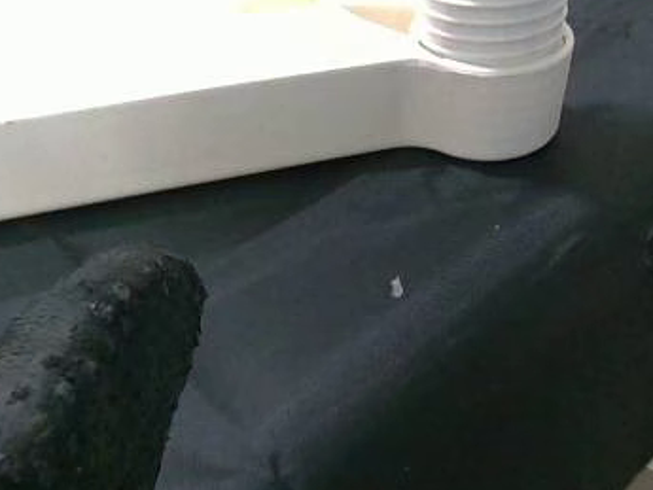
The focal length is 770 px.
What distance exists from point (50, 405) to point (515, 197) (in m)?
0.216

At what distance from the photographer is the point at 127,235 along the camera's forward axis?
0.262 metres

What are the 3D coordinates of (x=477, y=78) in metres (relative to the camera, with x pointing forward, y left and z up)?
(0.256, -0.051, 0.057)

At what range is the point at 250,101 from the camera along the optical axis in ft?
0.870

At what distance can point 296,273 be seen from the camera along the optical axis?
0.798 feet

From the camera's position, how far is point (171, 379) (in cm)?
9.2

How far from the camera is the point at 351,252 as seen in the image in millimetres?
248

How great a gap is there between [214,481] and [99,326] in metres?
0.126

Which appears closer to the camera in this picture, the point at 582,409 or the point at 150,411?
the point at 150,411

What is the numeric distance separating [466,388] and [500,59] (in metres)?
0.109

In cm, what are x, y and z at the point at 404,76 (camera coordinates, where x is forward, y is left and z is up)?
(27.0, -2.8, 6.0)

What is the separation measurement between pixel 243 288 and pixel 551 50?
13.1cm

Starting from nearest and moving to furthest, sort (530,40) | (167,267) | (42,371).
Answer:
(42,371) → (167,267) → (530,40)

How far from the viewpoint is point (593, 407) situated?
0.262 metres

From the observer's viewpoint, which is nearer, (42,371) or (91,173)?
(42,371)

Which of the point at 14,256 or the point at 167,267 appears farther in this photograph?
the point at 14,256

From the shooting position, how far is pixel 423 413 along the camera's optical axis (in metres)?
0.217

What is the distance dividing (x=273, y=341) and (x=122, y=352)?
14.8 cm

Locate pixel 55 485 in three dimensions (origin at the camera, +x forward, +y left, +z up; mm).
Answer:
(66, 22, -20)

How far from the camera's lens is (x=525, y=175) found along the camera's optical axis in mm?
269

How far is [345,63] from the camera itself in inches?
10.58

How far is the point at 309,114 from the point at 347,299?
74mm

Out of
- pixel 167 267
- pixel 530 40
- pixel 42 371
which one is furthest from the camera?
pixel 530 40
